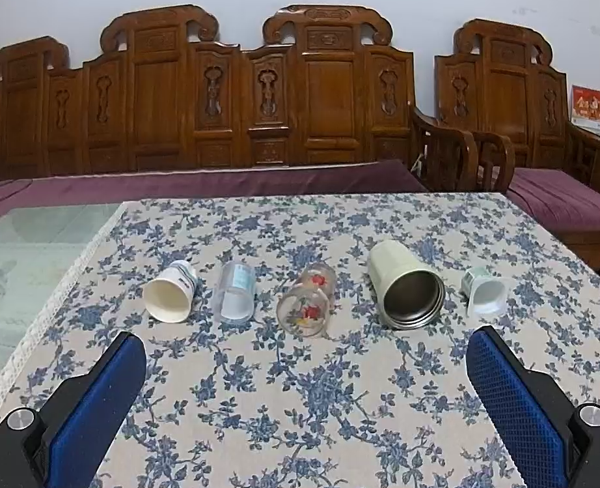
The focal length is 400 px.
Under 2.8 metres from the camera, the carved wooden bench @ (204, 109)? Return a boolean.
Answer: true
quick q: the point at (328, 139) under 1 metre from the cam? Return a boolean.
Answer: false
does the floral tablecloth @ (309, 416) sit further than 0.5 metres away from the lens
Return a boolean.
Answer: false
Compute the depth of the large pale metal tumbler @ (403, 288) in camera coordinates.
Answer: 0.53 metres from the camera.
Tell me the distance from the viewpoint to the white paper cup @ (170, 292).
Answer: About 0.53 metres from the camera.
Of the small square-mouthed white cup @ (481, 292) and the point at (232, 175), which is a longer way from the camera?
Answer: The point at (232, 175).
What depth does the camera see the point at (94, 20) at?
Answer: Roughly 1.40 metres from the viewpoint.
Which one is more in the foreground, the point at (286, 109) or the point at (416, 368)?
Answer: The point at (416, 368) is the nearer one.
